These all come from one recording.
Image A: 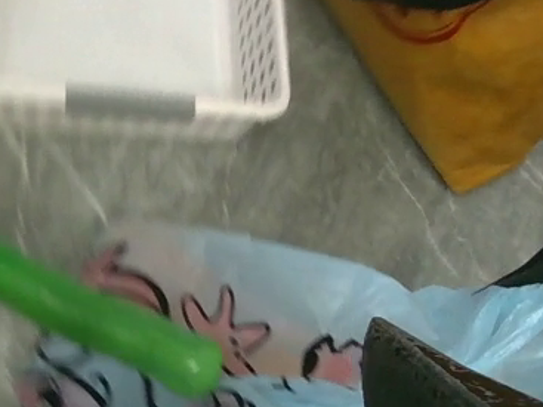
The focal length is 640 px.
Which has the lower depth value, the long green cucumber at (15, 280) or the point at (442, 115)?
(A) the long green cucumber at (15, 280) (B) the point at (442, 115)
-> A
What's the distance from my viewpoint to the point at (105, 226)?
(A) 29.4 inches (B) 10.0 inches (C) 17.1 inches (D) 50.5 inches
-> C
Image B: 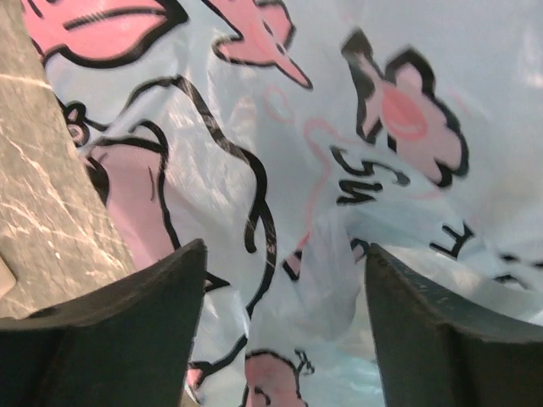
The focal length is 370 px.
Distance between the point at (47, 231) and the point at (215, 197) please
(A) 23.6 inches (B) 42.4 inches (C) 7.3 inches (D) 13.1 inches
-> C
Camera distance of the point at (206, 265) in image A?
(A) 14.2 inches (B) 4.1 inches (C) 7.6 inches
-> A
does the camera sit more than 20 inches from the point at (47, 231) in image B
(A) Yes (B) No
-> B
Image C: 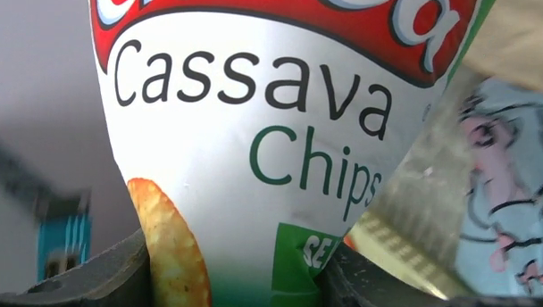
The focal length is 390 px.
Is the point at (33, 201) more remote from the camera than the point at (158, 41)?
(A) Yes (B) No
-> A
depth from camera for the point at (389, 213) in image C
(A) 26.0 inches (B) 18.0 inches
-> B
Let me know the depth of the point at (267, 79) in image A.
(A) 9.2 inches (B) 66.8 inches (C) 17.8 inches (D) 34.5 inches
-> C
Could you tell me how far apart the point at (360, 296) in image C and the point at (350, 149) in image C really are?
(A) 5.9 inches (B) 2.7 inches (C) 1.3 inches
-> C
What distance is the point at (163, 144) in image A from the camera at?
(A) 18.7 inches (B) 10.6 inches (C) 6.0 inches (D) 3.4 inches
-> A
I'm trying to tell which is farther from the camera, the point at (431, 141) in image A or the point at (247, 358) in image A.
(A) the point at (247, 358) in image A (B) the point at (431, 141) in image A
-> B
